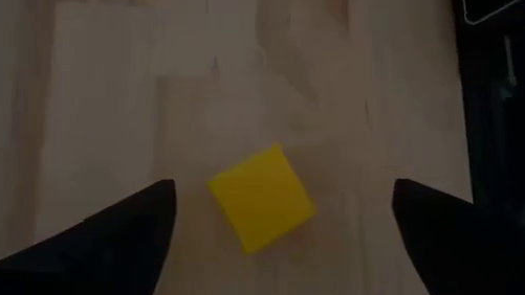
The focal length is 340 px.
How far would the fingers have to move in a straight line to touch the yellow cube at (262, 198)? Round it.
roughly 2 cm

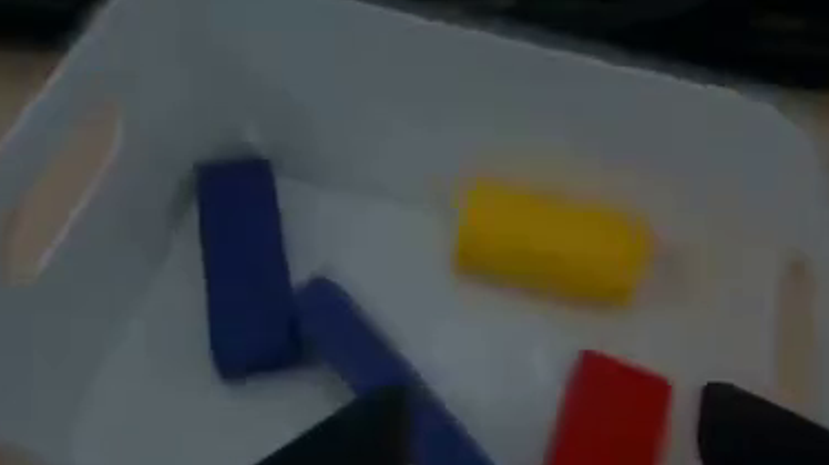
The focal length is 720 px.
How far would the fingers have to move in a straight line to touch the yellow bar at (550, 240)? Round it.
roughly 12 cm

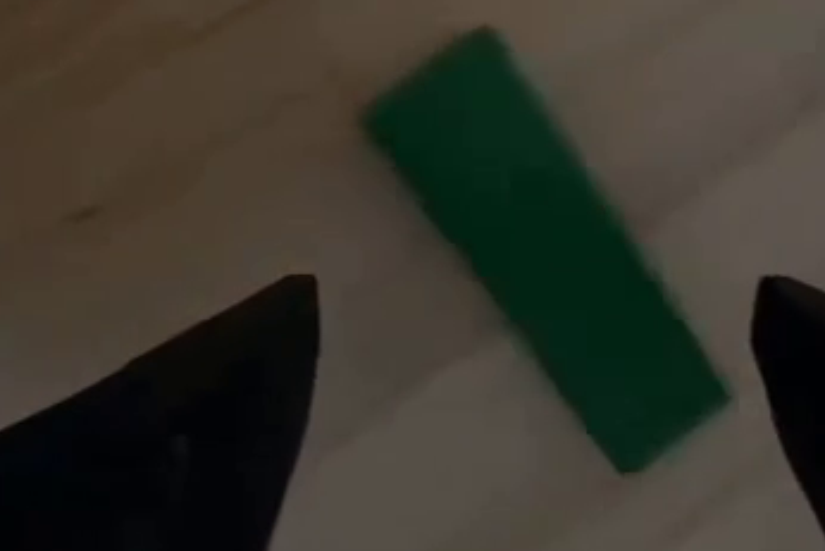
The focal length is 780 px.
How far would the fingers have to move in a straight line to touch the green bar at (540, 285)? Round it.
roughly 2 cm

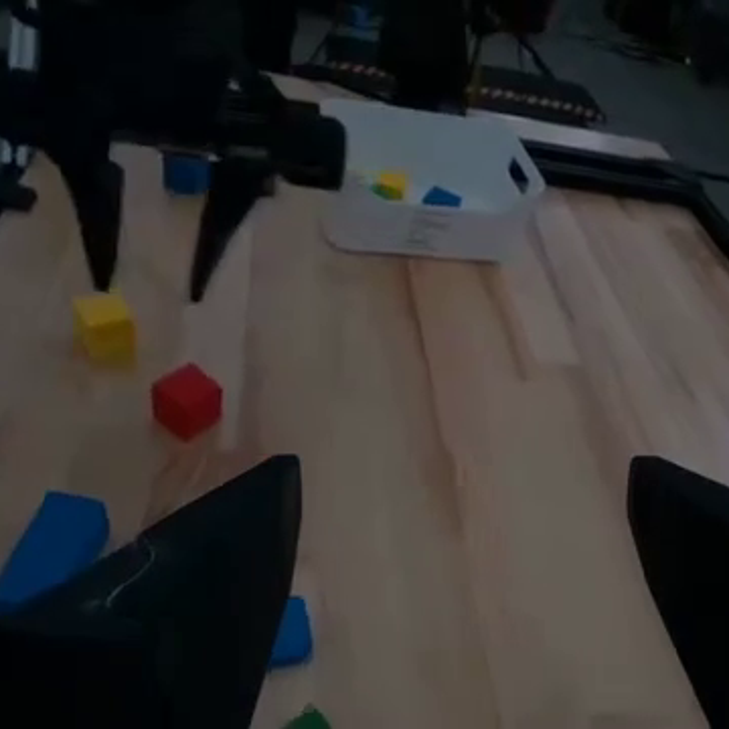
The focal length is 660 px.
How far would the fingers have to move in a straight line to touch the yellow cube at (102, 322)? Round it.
roughly 38 cm

